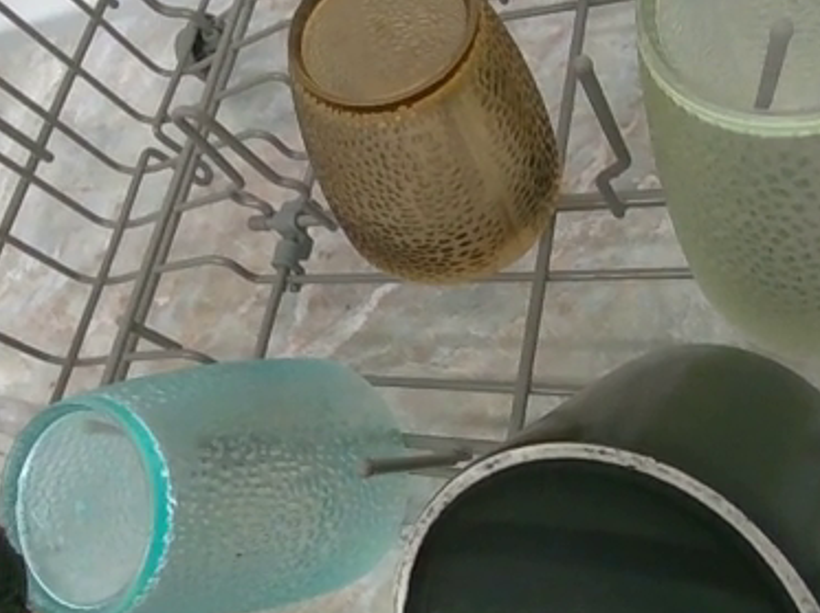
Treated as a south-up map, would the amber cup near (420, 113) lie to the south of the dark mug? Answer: yes
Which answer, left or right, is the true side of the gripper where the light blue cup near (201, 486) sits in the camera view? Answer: left
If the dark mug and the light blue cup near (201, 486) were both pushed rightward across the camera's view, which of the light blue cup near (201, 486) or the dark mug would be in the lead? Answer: the dark mug
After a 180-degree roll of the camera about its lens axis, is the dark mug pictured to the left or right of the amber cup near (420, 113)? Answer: left
